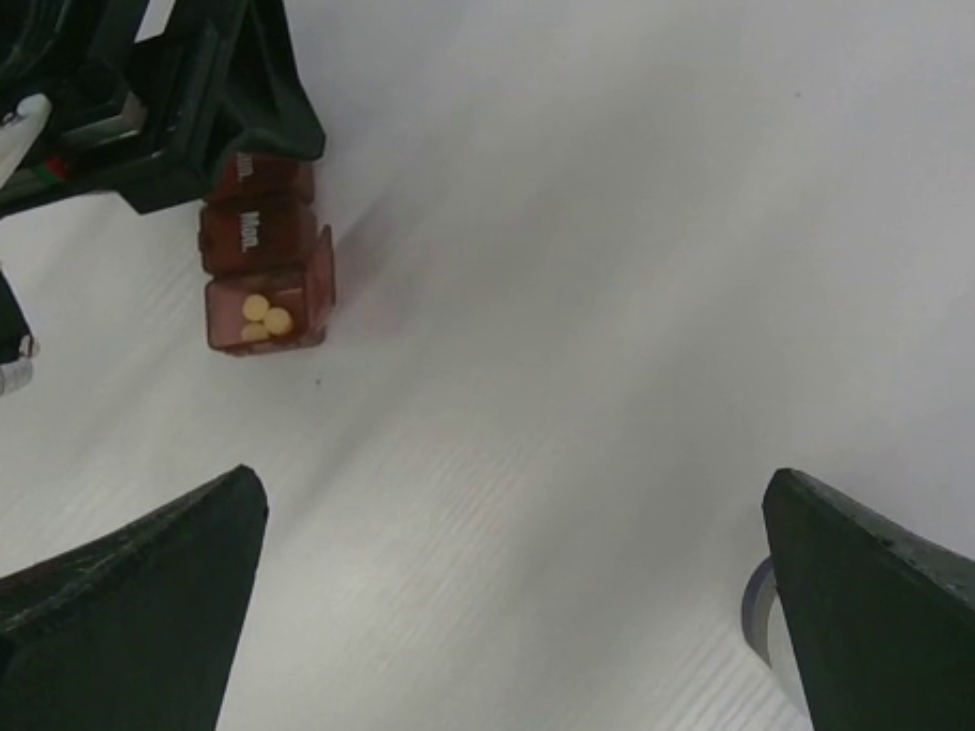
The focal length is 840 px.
jaw tips to the containers at (261, 274) forward along the gripper's axis - 0.147 meters.
the containers at (261, 274) offset from gripper (L/R) - 0.097 meters to the left.
